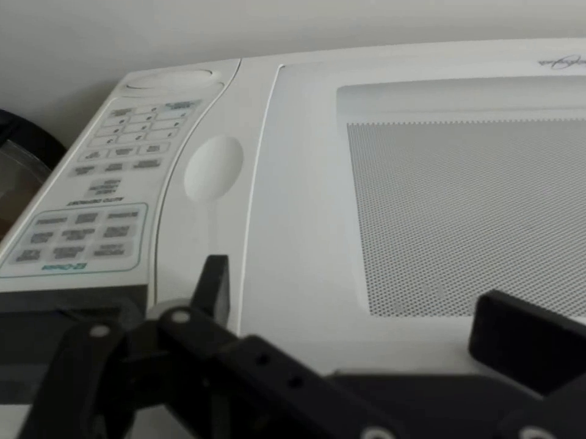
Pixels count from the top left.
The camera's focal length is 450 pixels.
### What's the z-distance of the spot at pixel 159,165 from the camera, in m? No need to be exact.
0.24 m

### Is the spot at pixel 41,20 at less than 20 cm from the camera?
no

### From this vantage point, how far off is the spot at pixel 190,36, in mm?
344 mm

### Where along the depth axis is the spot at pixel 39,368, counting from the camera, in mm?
151 mm

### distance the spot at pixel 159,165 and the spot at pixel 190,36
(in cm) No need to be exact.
15 cm

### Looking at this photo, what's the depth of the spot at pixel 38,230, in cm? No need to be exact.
21 cm

